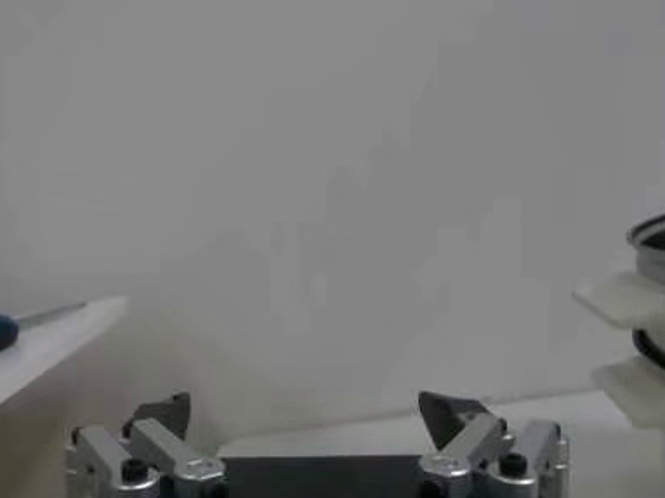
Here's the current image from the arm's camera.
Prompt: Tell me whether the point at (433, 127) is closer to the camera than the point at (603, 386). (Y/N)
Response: N

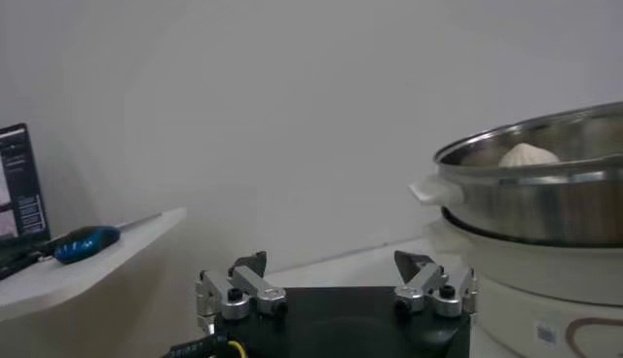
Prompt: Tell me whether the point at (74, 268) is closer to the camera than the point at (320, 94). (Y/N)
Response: Y

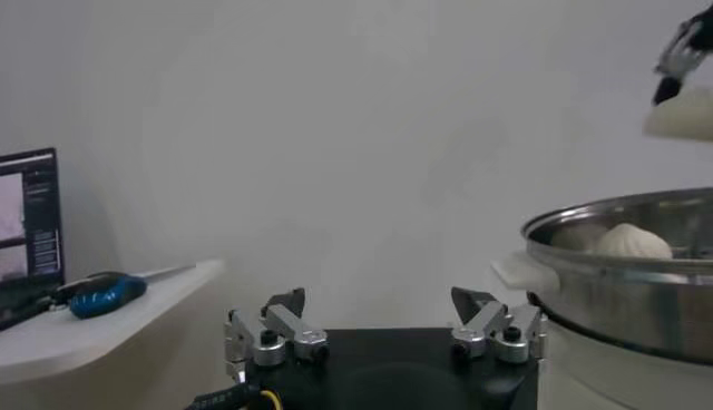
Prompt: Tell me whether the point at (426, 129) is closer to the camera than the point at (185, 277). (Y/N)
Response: N

